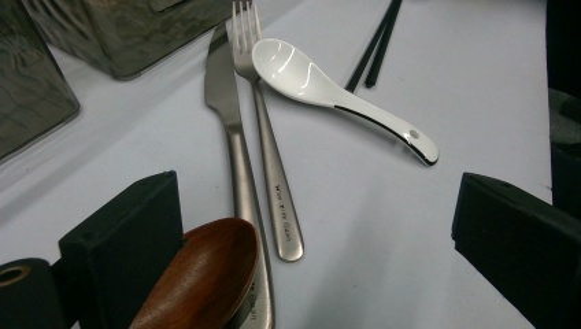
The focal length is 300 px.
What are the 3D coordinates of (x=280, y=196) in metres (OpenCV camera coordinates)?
(-0.005, 0.016, 0.150)

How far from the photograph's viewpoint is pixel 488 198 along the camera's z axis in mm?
74

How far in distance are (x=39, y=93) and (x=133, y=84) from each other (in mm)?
54

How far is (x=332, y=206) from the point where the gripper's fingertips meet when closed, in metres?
0.044

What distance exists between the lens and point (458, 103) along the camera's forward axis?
0.721ft

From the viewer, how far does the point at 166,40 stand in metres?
0.205

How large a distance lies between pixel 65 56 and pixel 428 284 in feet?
0.859

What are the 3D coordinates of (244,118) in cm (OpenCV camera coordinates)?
(-2.8, -2.8, 18.4)

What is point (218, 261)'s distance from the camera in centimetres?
10.9

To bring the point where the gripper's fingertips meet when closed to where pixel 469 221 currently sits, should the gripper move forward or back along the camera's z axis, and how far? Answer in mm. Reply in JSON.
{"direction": "back", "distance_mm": 32}

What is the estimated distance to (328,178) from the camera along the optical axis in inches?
6.46

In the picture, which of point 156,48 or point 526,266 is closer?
point 526,266

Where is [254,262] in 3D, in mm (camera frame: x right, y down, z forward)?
(-14, 37, 114)

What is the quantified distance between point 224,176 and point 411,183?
0.344 ft

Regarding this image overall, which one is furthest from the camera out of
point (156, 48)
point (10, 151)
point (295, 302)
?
point (156, 48)

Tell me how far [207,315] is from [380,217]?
0.094 m

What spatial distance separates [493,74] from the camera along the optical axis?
250mm

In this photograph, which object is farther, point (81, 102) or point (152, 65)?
point (152, 65)

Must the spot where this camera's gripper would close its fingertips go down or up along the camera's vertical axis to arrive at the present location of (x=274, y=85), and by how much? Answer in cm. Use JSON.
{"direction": "up", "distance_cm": 5.7}

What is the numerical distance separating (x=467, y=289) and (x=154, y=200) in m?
0.138

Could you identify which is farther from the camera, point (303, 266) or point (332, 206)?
point (332, 206)

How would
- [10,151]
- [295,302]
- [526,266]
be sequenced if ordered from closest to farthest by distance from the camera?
[526,266] < [295,302] < [10,151]

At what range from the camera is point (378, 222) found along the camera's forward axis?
151 millimetres

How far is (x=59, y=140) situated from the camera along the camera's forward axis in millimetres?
160

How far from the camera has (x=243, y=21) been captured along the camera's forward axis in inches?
10.10

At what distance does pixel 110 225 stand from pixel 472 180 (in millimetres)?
90

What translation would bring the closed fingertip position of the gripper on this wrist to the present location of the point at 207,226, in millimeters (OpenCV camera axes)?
(-43, 18, 7)
